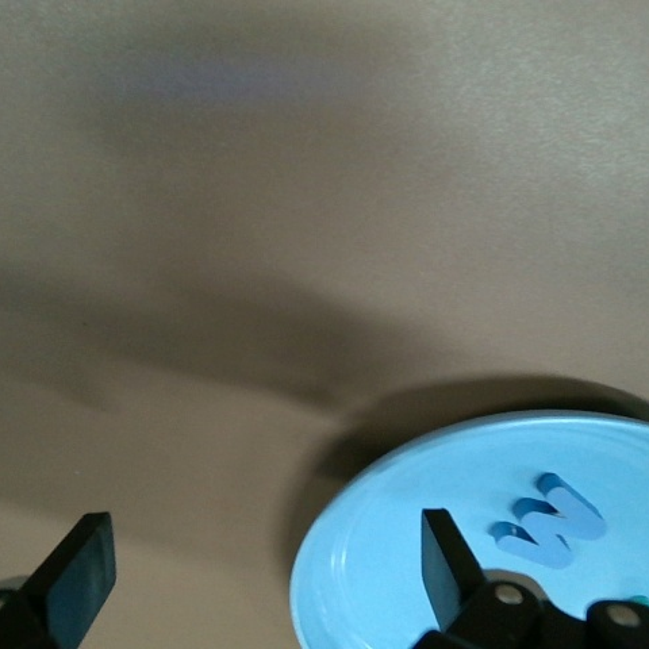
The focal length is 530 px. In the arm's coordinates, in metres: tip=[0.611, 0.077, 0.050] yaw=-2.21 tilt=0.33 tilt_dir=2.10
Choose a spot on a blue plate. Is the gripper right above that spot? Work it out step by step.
Blue plate: at (409, 541)
Where the gripper would land: (291, 422)
Error right in the image ≈ 0.050 m
Error up in the image ≈ -0.056 m
Image right, in the arm's axes = (cos(yaw), sin(yaw)) = (cos(-2.21), sin(-2.21)) = (-0.597, -0.803)
Image up, in the arm's axes = (-sin(yaw), cos(yaw)) = (0.803, -0.597)
Move = error right * image right + error up * image up = 0.050 * (-0.597, -0.803) + (-0.056) * (0.803, -0.597) = (-0.075, -0.007) m
Target = tip + move = (0.611, 0.077) + (-0.075, -0.007) = (0.536, 0.070) m
Length of the move = sqrt((-0.075)^2 + (-0.007)^2) = 0.075 m
Lined up (within 0.02 m)? 0.075 >= 0.02, so no
